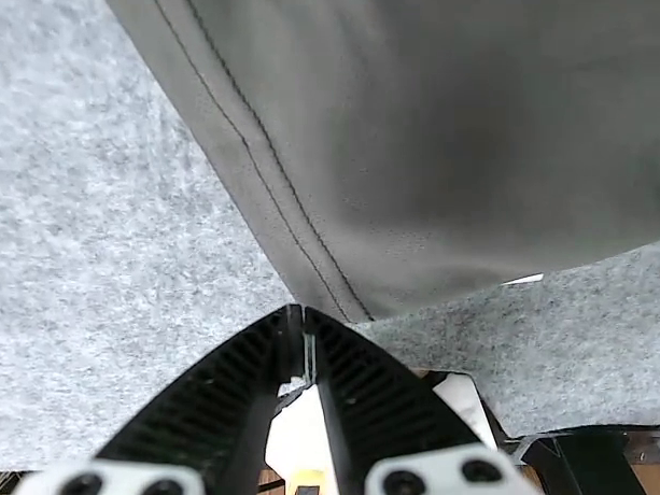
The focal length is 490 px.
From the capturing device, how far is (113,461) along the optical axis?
0.258 feet

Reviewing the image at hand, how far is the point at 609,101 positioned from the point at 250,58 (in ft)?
0.335

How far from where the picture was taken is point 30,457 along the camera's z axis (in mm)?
239

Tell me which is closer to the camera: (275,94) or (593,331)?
(275,94)

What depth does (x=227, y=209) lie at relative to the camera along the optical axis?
0.512 ft

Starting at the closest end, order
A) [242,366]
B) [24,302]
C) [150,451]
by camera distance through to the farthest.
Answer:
1. [150,451]
2. [242,366]
3. [24,302]

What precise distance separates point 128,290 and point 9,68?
0.080 m

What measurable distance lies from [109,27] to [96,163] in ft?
0.130

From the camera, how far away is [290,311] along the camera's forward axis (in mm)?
130

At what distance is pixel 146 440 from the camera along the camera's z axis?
3.29 inches

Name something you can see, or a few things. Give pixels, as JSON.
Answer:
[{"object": "stitched hem", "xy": [311, 278]}]

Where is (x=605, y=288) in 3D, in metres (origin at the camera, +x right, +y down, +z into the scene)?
(0.109, 0.016, 0.196)

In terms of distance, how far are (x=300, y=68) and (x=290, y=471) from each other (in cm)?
18.4

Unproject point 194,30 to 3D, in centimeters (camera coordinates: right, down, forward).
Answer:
(-3.3, -5.3, 11.8)

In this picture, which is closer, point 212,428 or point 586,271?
point 212,428

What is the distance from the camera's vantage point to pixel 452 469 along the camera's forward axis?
0.246ft

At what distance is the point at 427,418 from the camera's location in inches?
3.52

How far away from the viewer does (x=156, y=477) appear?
7.2 cm
